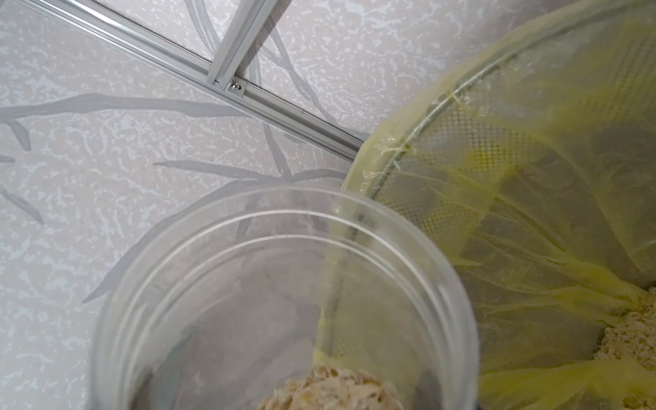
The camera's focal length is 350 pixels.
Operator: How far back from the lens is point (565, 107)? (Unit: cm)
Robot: 19.0 centimeters
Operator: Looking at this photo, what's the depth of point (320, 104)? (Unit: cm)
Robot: 54.8 centimeters
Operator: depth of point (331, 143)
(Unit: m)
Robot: 0.601 meters
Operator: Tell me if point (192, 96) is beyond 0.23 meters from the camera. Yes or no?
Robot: yes
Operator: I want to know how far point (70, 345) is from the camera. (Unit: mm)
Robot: 392 millimeters
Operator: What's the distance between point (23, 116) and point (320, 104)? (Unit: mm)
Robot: 409 millimeters
